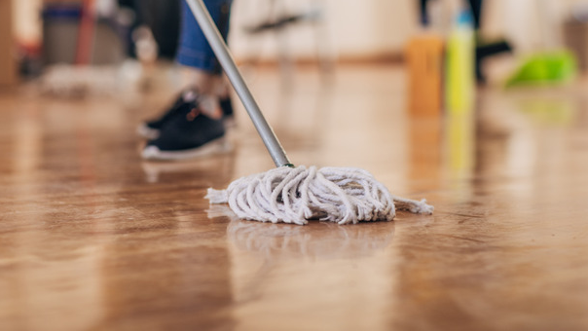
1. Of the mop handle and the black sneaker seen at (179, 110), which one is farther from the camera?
The black sneaker sits farther back.
